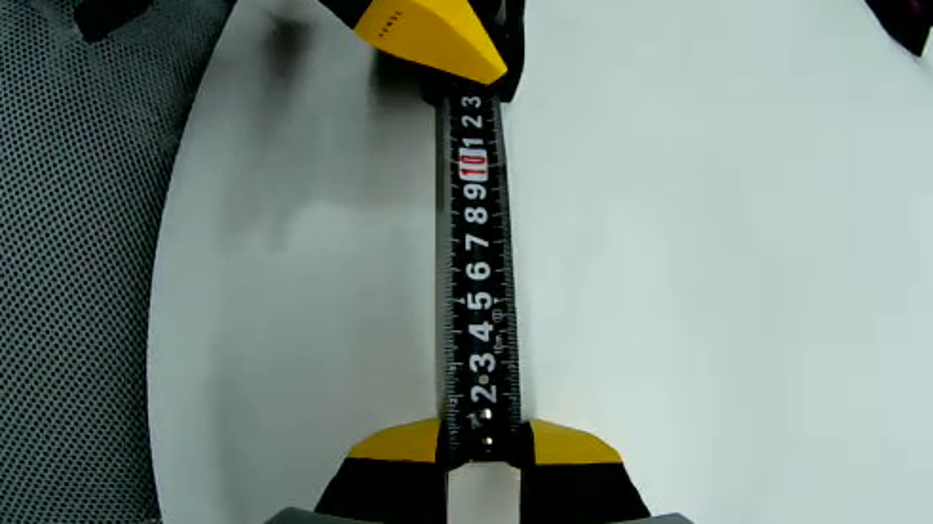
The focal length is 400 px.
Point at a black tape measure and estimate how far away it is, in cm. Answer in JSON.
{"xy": [483, 411], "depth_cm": 11.0}
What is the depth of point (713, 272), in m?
0.145
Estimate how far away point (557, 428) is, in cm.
9.6
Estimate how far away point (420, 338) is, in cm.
13.9
